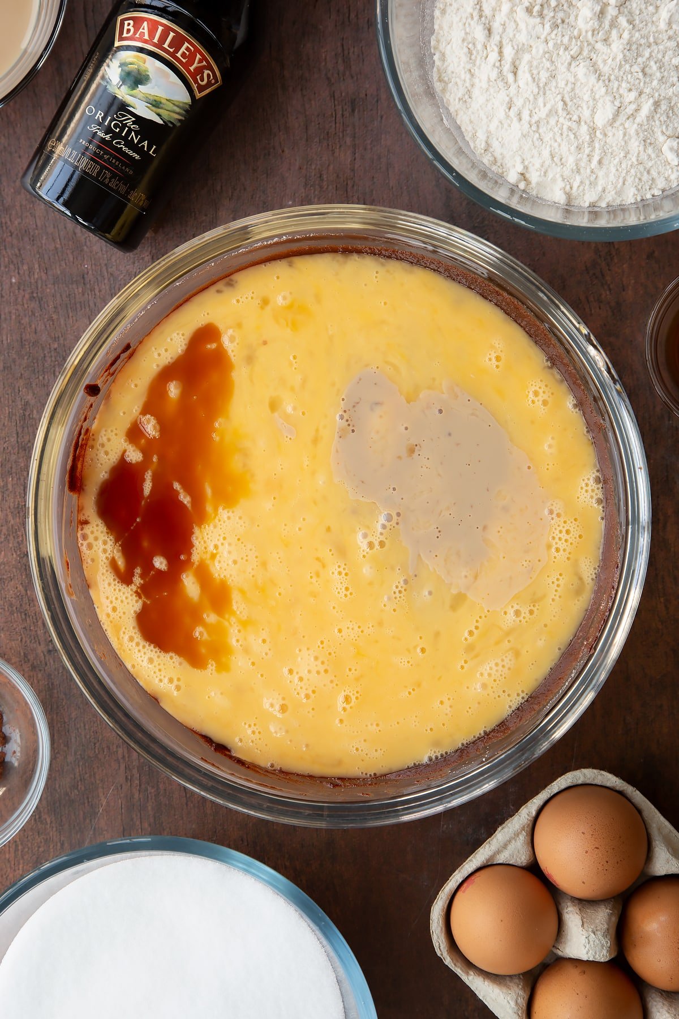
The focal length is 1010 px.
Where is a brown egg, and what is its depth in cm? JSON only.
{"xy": [591, 842], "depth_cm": 37.9}
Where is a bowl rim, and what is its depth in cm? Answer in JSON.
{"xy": [632, 495], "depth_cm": 40.1}
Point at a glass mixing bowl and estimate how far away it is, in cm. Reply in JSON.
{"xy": [190, 746], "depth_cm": 42.4}
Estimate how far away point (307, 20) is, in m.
0.406
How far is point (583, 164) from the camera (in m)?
0.382
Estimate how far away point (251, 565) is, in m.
0.412
